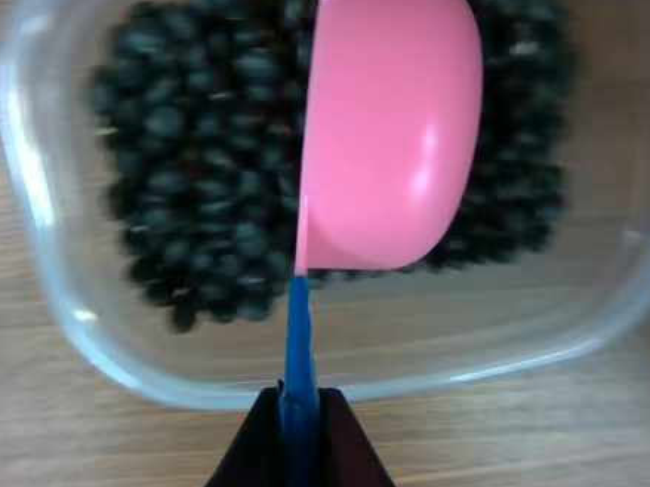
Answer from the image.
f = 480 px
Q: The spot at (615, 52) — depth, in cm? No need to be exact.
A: I'd say 18 cm.
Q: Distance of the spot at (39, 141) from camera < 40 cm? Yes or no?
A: Yes
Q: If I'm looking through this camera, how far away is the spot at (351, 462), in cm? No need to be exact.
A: Depth: 6 cm.
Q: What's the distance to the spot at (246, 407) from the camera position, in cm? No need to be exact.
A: Somewhere near 21 cm.
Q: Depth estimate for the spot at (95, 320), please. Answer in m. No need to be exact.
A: The spot at (95, 320) sits about 0.19 m away.
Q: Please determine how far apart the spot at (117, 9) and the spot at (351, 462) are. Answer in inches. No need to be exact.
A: I'd say 6 in.
